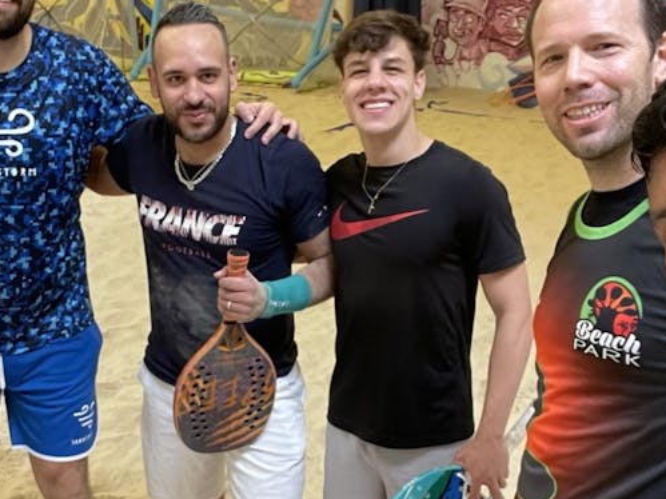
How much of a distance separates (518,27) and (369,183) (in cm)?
824

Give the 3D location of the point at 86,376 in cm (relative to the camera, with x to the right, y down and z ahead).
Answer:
(-73, 38, 276)

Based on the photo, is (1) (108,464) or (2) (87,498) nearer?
(2) (87,498)

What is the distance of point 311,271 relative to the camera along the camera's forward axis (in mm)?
2428

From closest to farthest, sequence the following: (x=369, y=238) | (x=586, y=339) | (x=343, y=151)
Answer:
(x=586, y=339), (x=369, y=238), (x=343, y=151)

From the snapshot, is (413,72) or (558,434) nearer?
(558,434)

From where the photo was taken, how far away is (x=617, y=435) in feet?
5.68

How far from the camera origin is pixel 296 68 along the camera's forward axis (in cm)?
1029

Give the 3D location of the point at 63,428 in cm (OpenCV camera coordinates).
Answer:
(-78, 52, 270)

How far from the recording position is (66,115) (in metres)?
2.58

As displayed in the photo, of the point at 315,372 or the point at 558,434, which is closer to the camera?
the point at 558,434

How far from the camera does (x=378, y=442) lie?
2369mm

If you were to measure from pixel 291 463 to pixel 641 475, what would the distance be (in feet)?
3.46

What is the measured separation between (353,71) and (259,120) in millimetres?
296

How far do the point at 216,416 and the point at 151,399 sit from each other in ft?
0.89

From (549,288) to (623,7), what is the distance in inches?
21.2

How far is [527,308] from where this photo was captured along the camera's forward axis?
7.54ft

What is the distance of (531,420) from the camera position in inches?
76.9

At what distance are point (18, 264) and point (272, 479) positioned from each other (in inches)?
35.7

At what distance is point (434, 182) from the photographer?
2280 mm

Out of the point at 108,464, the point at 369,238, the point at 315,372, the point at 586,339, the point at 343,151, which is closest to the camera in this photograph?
the point at 586,339

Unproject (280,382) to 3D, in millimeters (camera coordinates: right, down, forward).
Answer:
(-140, 354, 2523)

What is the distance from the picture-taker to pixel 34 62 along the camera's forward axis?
2564mm
